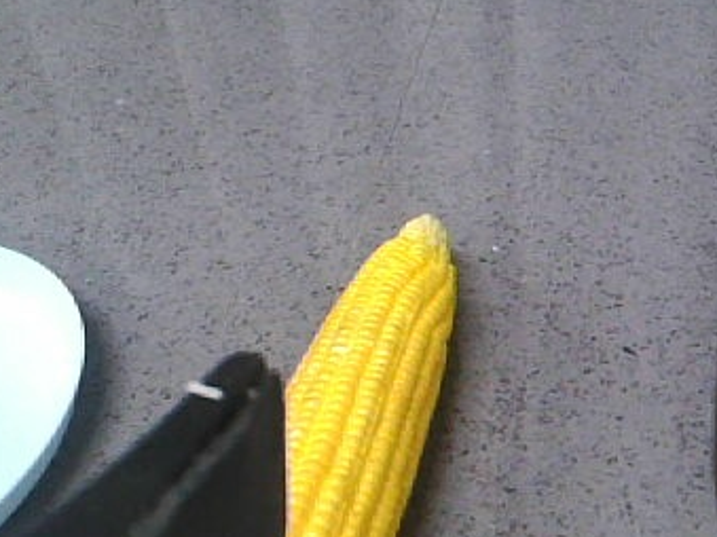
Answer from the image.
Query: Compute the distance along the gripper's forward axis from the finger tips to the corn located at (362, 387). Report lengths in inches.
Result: The corn located at (362, 387) is 7.3 inches ahead.
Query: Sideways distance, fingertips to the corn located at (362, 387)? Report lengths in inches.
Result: It's 1.7 inches to the left.
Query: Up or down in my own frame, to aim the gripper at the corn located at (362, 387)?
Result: The gripper should go down.
